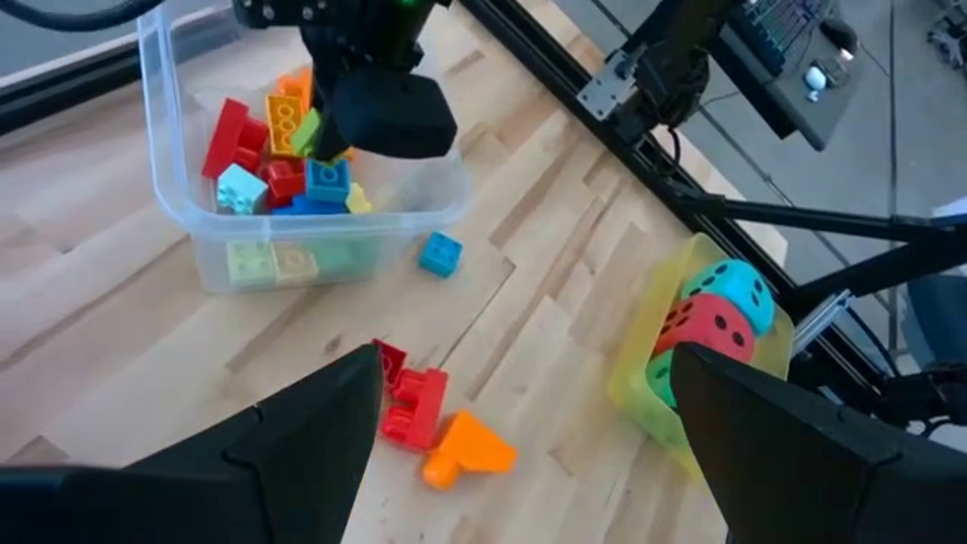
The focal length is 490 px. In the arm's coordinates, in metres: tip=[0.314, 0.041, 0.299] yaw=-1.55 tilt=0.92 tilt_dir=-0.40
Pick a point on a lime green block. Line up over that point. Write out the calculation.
Lime green block: pixel (250, 259)
Where the gripper would land: (302, 474)
Gap right in the image ≈ -0.067 m
Gap up in the image ≈ 0.151 m
Image right, in the arm's axes = (cos(yaw), sin(yaw)) = (cos(-1.55), sin(-1.55)) = (0.021, -1.000)
Image up, in the arm's axes = (-sin(yaw), cos(yaw)) = (1.000, 0.021)
Move = gap right × image right + gap up × image up = -0.067 × (0.021, -1.000) + 0.151 × (1.000, 0.021) = (0.150, 0.070) m
Target = tip + move = (0.314, 0.041) + (0.150, 0.070) = (0.464, 0.111) m
Distance to move = √(0.150² + 0.070²) = 0.166 m
Lined up before the move (within 0.02 m)? 0.166 ≥ 0.02, so no
